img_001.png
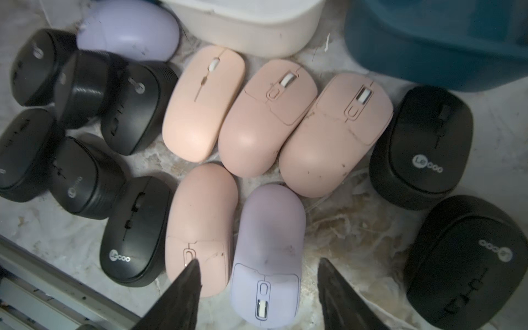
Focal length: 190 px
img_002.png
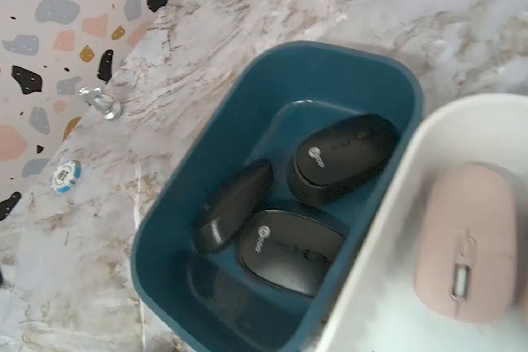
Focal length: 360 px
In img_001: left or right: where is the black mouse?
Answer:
Right.
